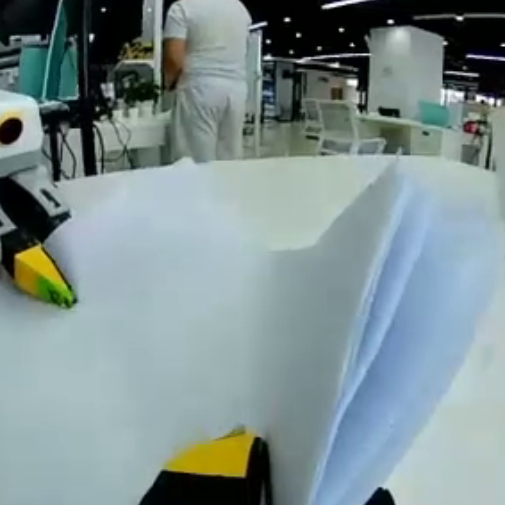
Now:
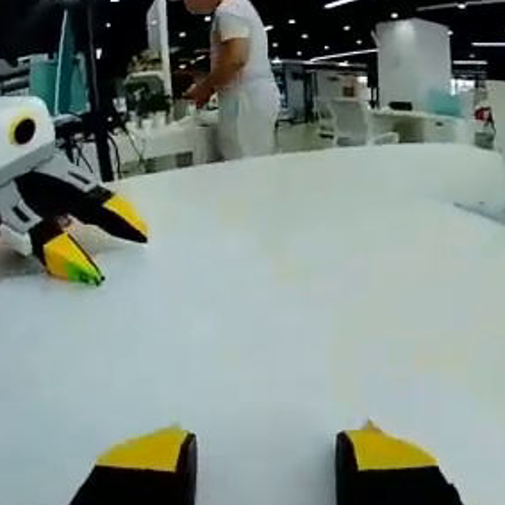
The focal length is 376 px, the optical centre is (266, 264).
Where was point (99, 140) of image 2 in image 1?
[84, 127]
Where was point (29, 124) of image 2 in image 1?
[15, 123]
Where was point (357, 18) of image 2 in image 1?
[353, 21]
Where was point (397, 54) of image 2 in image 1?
[389, 60]
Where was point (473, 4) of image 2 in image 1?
[471, 17]
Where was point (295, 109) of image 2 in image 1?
[282, 107]
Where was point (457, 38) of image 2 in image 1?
[452, 49]
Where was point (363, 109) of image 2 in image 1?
[350, 113]
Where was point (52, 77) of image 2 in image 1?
[43, 59]
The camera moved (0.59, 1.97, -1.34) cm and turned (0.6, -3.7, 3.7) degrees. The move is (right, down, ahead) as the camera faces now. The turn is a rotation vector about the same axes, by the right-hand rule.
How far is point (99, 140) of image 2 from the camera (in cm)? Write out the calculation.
Same point in image 1: (84, 127)
Lens distortion: too large to triangulate
Depth ≈ 88.4 cm
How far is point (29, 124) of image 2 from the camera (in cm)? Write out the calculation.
Same point in image 1: (15, 123)
Lens distortion: too large to triangulate
Depth ≈ 25.0 cm
